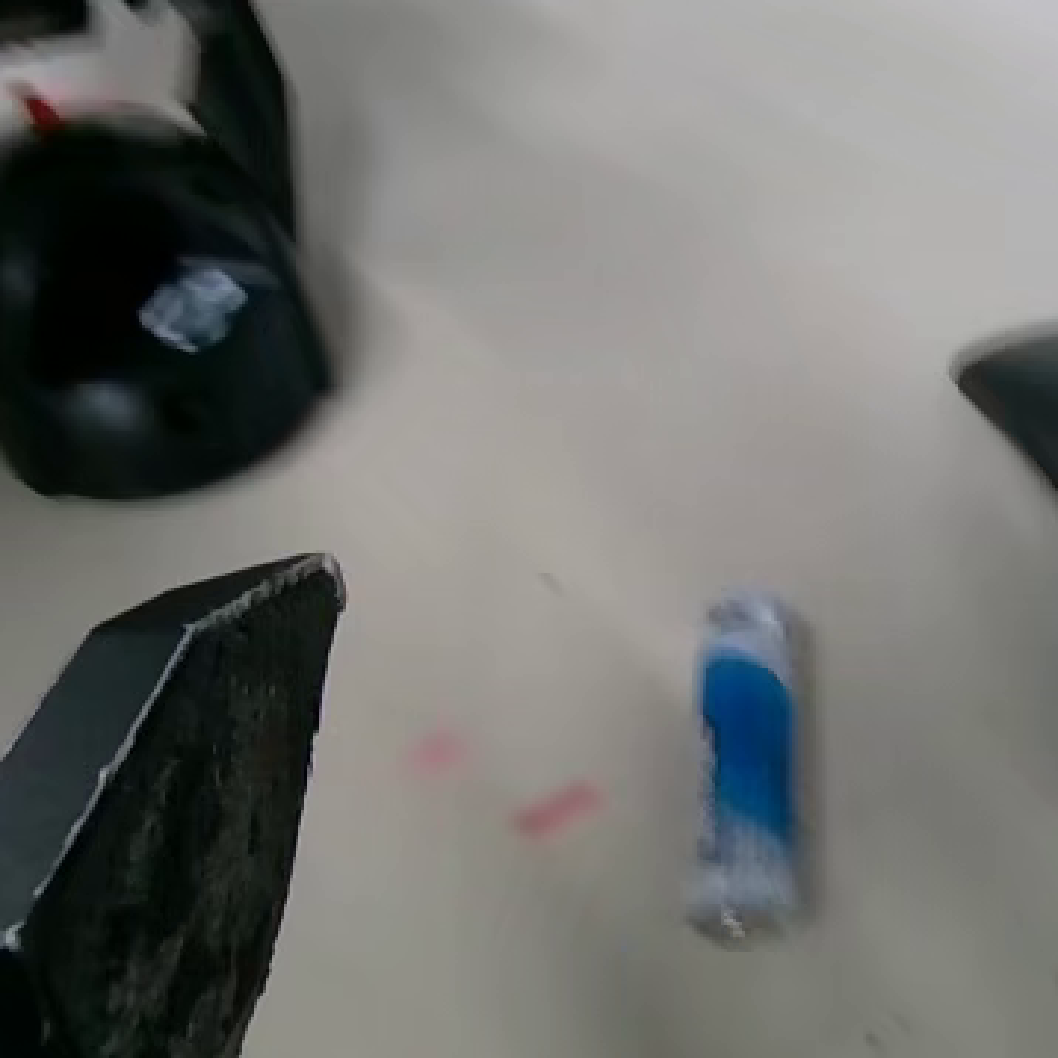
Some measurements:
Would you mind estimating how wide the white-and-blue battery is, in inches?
0.4 inches
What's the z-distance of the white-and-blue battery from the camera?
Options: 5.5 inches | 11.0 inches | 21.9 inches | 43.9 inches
5.5 inches
